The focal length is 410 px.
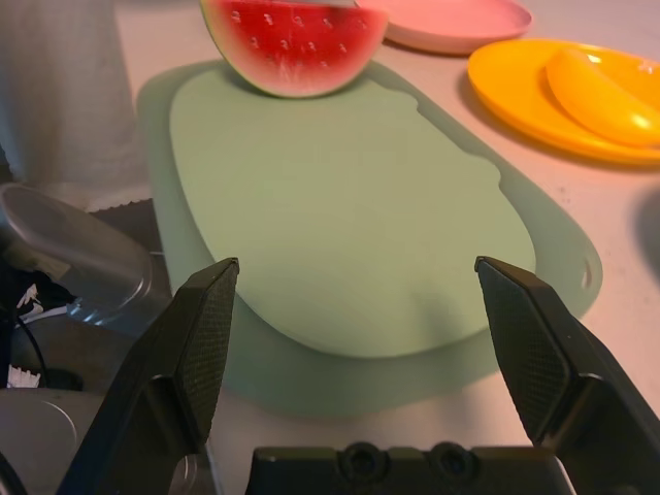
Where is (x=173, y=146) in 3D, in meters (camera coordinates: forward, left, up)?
(0.264, 0.098, 0.066)

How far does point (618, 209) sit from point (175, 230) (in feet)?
0.841

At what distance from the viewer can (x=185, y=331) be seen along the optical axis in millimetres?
88

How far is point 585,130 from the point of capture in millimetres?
303

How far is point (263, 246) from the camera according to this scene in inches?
8.06

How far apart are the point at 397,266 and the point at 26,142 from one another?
1.272 metres

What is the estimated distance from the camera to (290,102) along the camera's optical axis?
1.025ft

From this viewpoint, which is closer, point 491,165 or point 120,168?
point 491,165

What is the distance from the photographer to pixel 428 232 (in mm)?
218

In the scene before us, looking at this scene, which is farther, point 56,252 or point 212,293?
point 56,252

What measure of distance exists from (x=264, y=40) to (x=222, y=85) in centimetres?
5.7

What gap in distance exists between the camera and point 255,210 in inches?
8.79

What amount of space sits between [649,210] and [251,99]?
277 mm

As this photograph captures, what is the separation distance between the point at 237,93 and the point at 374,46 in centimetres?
11.2

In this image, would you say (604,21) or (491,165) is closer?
(491,165)

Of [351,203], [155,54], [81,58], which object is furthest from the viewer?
[81,58]

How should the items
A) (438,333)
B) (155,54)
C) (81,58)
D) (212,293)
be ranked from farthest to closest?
(81,58)
(155,54)
(438,333)
(212,293)

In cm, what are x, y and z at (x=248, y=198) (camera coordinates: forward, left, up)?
(23.1, 4.3, 2.8)

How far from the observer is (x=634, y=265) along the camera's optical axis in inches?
8.17

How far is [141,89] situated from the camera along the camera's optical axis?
0.320 m

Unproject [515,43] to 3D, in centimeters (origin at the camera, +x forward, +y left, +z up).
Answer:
(37.4, -17.8, 19.0)

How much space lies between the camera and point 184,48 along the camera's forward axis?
1.246 feet

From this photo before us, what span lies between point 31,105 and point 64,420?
1.069 m
